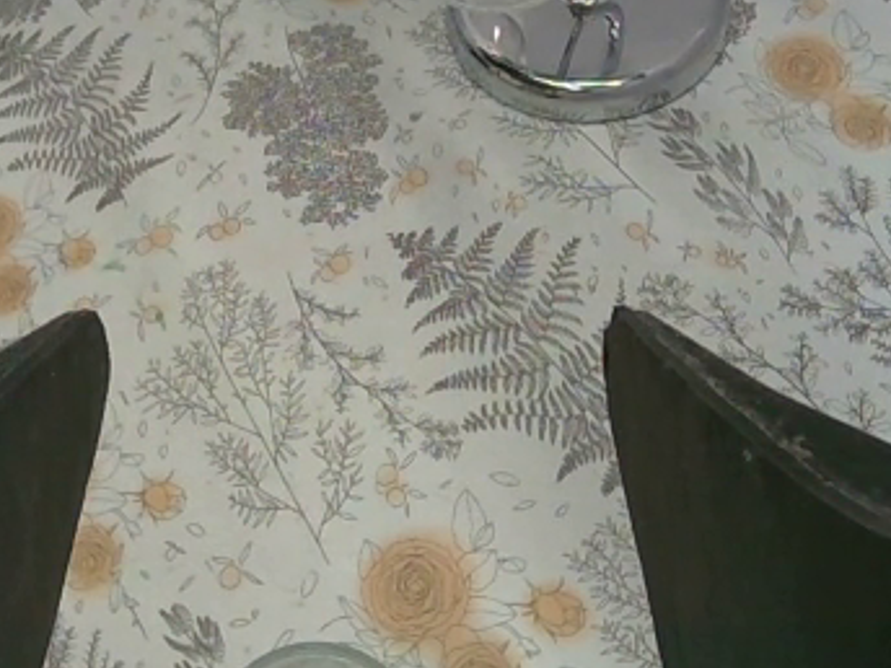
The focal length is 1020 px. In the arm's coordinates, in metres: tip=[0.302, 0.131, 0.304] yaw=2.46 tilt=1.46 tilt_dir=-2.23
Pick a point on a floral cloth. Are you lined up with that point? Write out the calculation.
Floral cloth: at (192, 120)
Going straight down, the gripper lands at: (468, 666)
Offset right in the image ~ -0.134 m
Offset up in the image ~ 0.272 m
Image right, in the arm's axes = (cos(yaw), sin(yaw)) = (cos(2.46), sin(2.46)) = (-0.777, 0.630)
Image up, in the arm's axes = (-sin(yaw), cos(yaw)) = (-0.630, -0.777)
Move = offset right * image right + offset up * image up = -0.134 * (-0.777, 0.630) + 0.272 * (-0.630, -0.777) = (-0.067, -0.296) m
New position = tip + move = (0.302, 0.131) + (-0.067, -0.296) = (0.235, -0.165) m
Distance to move = sqrt((-0.067)**2 + (-0.296)**2) = 0.303 m
Lined up (within 0.02 m)? 0.303 >= 0.02, so no
